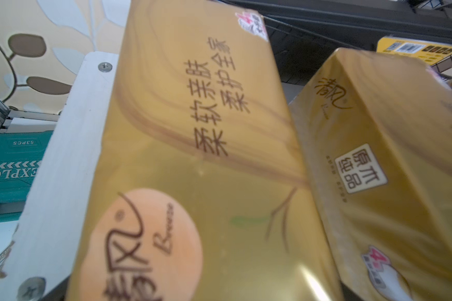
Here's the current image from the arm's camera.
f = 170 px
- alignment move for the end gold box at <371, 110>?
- right: 10.1 cm; up: 6.4 cm
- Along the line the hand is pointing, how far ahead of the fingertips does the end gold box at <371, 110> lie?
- ~4.0 cm
